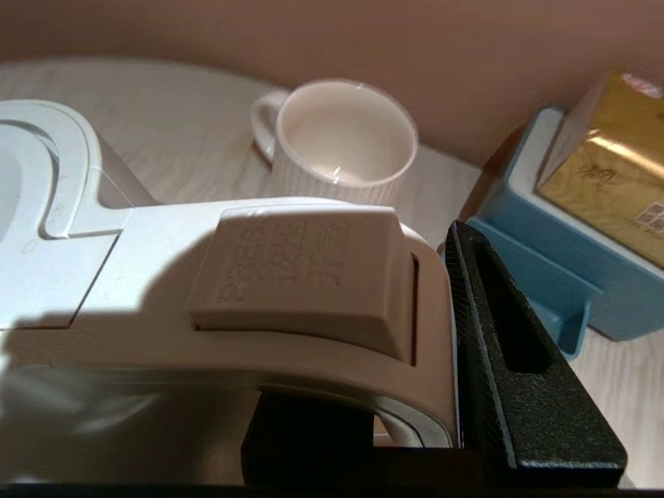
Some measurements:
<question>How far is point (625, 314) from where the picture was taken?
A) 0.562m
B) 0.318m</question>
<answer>B) 0.318m</answer>
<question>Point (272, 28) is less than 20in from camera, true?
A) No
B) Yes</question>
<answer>B) Yes</answer>
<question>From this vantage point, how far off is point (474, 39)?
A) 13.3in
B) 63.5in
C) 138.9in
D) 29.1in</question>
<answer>A) 13.3in</answer>
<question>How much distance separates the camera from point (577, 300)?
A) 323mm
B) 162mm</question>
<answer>A) 323mm</answer>
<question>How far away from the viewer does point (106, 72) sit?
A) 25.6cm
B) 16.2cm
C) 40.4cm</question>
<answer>C) 40.4cm</answer>
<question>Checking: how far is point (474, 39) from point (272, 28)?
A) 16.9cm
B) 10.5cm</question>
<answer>A) 16.9cm</answer>
